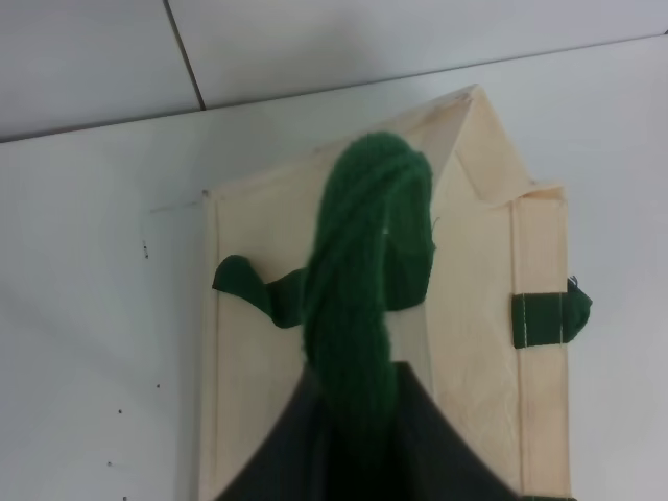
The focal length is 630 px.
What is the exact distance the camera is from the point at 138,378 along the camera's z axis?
1.590 feet

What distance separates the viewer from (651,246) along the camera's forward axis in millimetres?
501

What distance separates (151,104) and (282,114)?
0.113 metres

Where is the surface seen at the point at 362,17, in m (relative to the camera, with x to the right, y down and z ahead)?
(0.023, -0.175, 0.487)

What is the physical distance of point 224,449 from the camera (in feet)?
1.504

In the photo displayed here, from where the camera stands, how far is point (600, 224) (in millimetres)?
506

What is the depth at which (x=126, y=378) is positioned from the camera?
485 mm

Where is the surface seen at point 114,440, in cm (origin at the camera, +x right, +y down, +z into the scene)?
(-16.2, 14.3, 47.3)

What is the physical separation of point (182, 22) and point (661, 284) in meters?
0.410

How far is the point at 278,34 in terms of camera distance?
491mm

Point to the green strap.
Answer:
[360, 293]

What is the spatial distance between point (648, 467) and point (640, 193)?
20.8 cm

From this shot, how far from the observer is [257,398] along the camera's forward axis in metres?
0.451

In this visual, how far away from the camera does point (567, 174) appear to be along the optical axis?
0.517 metres

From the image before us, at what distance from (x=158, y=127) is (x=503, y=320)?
0.321 meters
